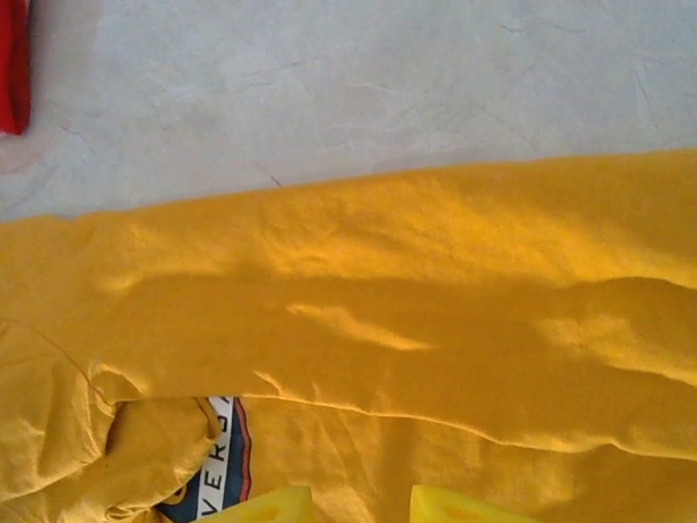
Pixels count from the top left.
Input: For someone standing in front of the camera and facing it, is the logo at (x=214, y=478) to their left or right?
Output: right
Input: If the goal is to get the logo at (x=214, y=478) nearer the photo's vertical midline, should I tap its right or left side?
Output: left
